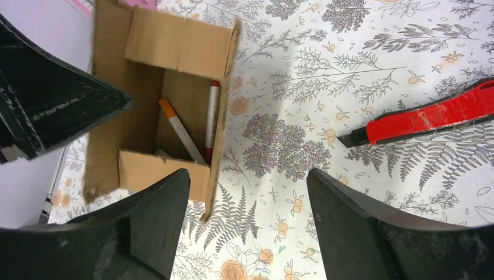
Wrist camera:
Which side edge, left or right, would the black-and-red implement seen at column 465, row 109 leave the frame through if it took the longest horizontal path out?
left
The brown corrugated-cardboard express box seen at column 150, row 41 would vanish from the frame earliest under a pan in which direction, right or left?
right
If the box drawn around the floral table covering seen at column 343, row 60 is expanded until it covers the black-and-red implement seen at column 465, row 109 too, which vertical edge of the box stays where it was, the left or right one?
left
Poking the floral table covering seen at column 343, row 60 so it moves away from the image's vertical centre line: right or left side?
left
